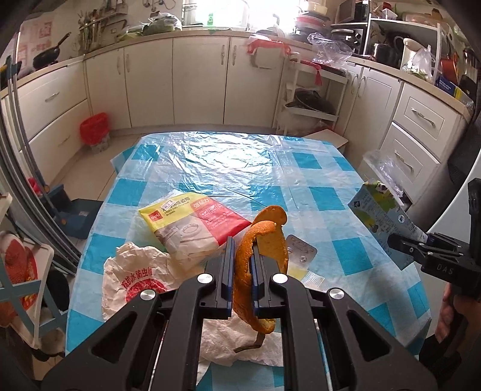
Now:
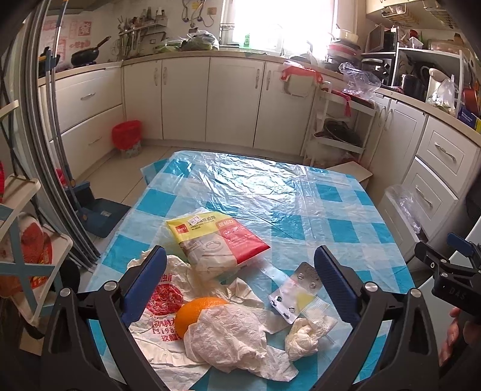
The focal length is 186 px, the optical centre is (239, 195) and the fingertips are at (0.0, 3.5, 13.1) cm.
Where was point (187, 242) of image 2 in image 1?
[162, 230]
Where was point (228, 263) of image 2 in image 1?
[208, 246]
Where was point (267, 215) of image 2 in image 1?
[244, 190]
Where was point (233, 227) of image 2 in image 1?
[209, 207]
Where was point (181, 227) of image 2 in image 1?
[154, 214]
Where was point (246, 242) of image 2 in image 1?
[225, 220]
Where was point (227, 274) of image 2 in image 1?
[209, 258]
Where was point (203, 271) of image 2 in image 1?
[184, 259]
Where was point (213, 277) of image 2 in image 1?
[196, 264]
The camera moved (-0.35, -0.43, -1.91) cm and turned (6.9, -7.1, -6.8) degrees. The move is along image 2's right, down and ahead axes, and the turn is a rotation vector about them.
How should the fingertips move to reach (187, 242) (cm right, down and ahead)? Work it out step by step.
Match in image 1: (162, 230)
Lens distortion: small
Corrected for the turn = (162, 230) rotated by (-6.9, 7.1, 6.8) degrees = (181, 244)
Shift in x = 181 - 187 = -6 px, too small to triangulate
Estimated depth: about 22.0 cm
Right of the camera: about -6.5 cm
Down from the camera: about 5.9 cm
Offset = (right, down, depth) - fingertips = (-6.5, 5.9, 22.0) - (0.0, 3.5, 13.1) = (-6.5, 2.4, 8.9) cm
Between the fingers? no
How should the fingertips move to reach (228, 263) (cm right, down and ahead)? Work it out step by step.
Match in image 1: (208, 246)
Lens distortion: small
Corrected for the turn = (208, 246) rotated by (-6.9, 7.1, 6.8) degrees = (223, 267)
Shift in x = 223 - 228 = -5 px, too small to triangulate
Estimated depth: about 20.6 cm
Right of the camera: about -1.3 cm
Down from the camera: about 7.9 cm
Offset = (right, down, depth) - fingertips = (-1.3, 7.9, 20.6) - (0.0, 3.5, 13.1) = (-1.3, 4.4, 7.5) cm
Between the fingers? no
